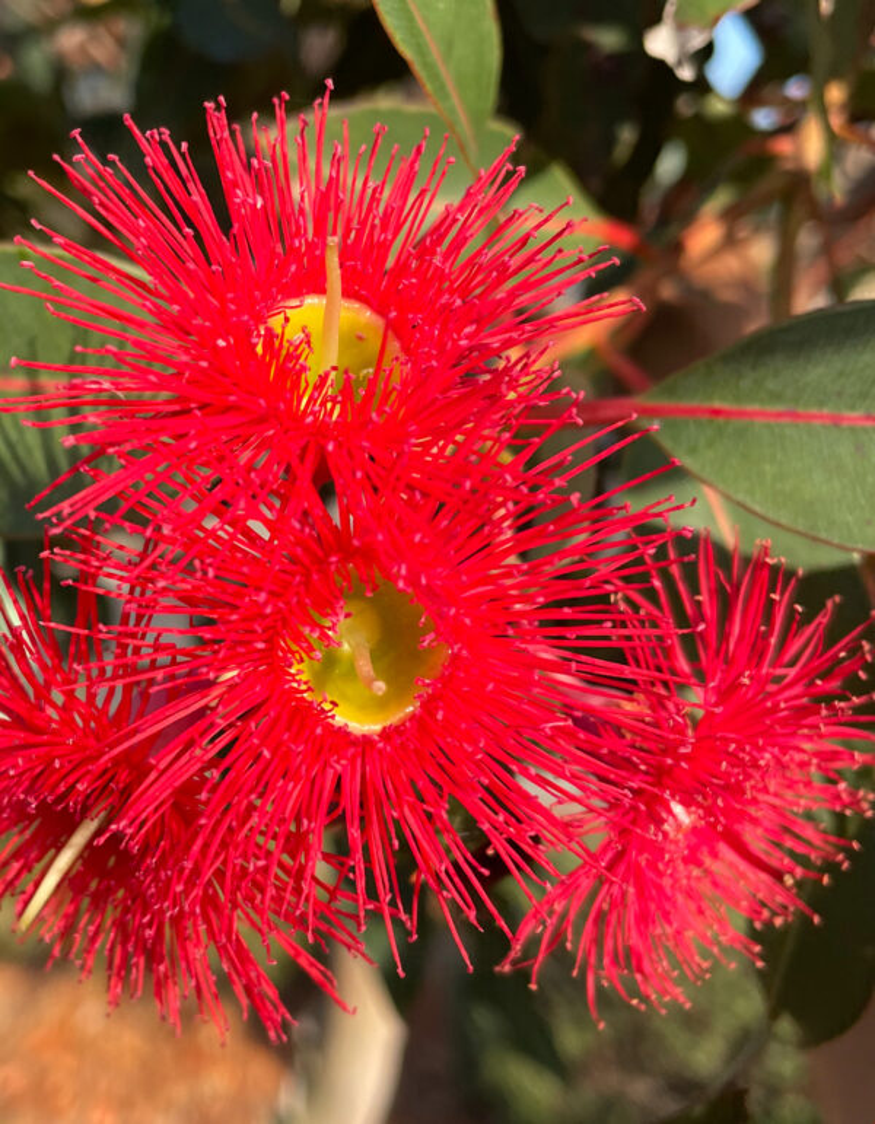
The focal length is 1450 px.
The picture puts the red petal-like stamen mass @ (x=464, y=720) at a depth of eleven centimetres.
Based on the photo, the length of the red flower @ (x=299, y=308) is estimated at five centimetres.
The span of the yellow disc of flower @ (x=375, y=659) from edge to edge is one centimetre.
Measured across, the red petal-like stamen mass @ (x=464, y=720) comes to four centimetres.
